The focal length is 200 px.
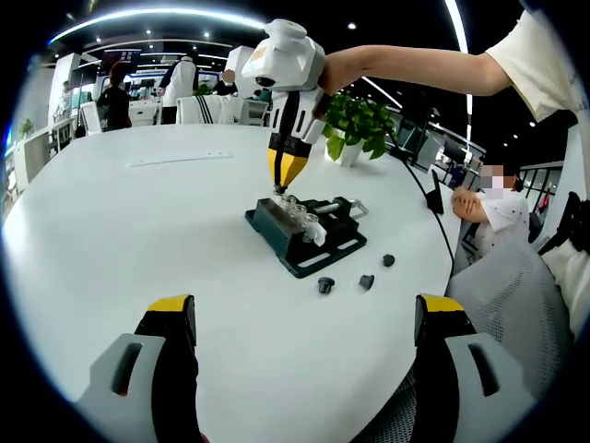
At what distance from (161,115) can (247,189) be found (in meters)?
2.218

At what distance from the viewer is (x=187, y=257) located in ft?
0.632

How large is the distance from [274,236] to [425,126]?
6.694 ft

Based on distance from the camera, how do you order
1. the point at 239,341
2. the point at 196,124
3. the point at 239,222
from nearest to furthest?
the point at 239,341, the point at 239,222, the point at 196,124

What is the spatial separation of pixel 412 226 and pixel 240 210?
1.301 feet

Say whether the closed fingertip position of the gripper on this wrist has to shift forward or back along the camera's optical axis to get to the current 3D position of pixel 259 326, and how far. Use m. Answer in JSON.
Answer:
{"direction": "forward", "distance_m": 0.038}

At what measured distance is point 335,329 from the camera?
0.168m

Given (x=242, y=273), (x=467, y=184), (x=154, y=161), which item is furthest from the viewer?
(x=467, y=184)

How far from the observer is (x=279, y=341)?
0.474 ft

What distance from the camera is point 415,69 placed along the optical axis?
163mm

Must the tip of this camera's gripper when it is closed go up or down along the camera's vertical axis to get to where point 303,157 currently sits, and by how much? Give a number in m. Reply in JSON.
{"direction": "up", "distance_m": 0.128}

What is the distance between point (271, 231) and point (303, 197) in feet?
0.591

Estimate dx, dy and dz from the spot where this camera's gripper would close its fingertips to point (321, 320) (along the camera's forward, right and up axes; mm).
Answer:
(58, 16, -45)

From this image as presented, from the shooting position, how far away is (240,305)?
167 mm

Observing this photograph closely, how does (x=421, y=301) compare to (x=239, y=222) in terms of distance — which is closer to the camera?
(x=421, y=301)

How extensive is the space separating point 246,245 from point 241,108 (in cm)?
112.6

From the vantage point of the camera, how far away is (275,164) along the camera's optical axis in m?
0.249

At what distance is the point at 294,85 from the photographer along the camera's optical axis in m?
0.175

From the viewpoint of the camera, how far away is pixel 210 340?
126 mm

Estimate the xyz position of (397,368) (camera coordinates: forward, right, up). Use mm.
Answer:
(133, 95, -152)

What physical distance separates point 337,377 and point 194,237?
0.731ft

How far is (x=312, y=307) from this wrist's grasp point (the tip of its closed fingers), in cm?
7.9

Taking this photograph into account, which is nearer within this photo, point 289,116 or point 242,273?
point 242,273

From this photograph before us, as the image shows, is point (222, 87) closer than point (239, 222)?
No

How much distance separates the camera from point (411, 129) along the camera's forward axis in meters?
1.598

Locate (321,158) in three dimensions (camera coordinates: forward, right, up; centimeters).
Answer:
(75.2, 7.7, 22.7)

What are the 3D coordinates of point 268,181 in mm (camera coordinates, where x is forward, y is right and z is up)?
(427, -73, 76)
